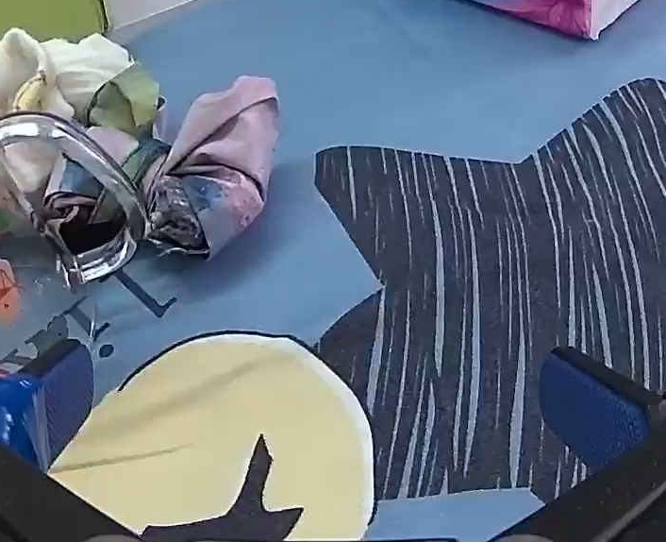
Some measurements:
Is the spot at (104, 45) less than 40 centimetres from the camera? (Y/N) Y.
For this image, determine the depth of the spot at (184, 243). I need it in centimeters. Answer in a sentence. I'd say 21.8 centimetres.
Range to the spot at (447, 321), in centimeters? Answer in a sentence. It's about 20.2 centimetres away.
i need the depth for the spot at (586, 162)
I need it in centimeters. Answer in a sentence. I'd say 23.3 centimetres.
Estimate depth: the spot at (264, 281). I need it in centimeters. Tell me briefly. Somewhere near 22.3 centimetres.
